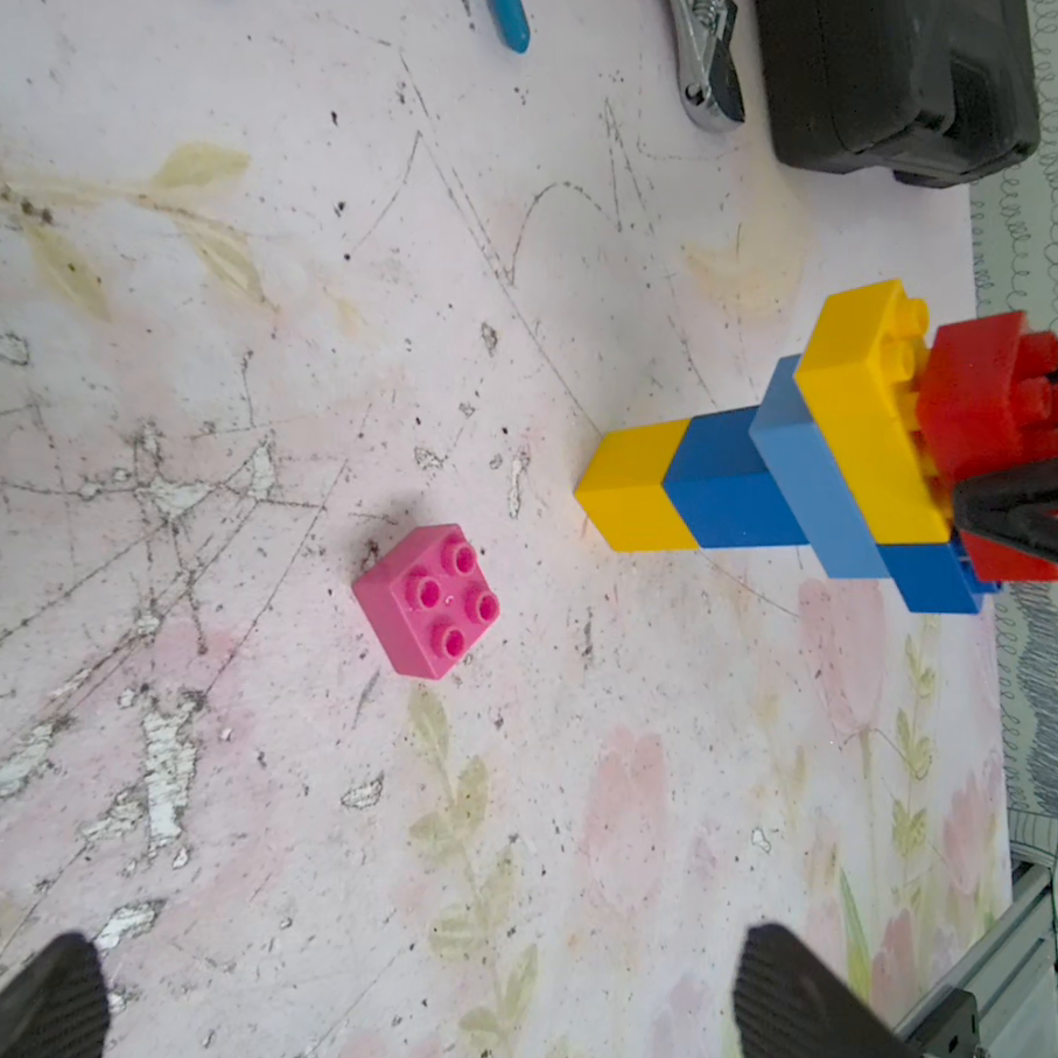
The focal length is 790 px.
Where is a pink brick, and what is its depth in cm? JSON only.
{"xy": [426, 596], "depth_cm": 22.3}
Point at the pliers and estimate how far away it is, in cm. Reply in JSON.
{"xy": [503, 13], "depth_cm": 27.4}
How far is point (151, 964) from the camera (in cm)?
19.1
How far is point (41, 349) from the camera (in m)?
0.18
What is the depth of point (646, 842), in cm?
31.4
